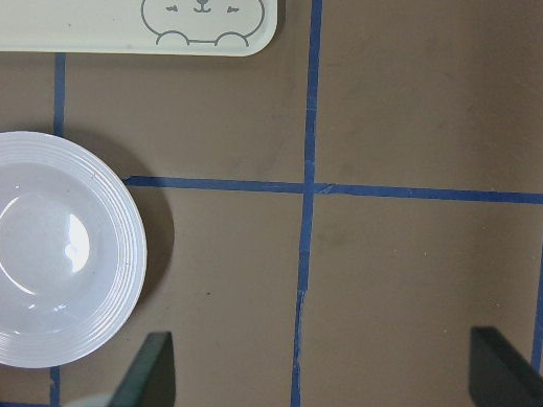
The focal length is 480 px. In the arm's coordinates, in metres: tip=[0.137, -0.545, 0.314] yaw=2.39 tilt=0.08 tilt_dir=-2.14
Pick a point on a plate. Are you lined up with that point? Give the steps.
Plate: at (46, 238)
Going straight down, the gripper lands at: (301, 219)
Gap right in the picture ≈ -0.252 m
Gap up in the picture ≈ -0.015 m
Picture right, in the arm's axes = (cos(yaw), sin(yaw)) = (cos(2.39), sin(2.39)) = (-0.731, 0.683)
Picture up, in the arm's axes = (-sin(yaw), cos(yaw)) = (-0.683, -0.731)
Move = gap right · picture right + gap up · picture up = -0.252 · (-0.731, 0.683) + (-0.015) · (-0.683, -0.731) = (0.194, -0.161) m
Goal = tip + move = (0.137, -0.545) + (0.194, -0.161) = (0.331, -0.706) m
Distance to move = √(0.194² + (-0.161)²) = 0.252 m
Lined up (within 0.02 m)? 0.252 ≥ 0.02, so no
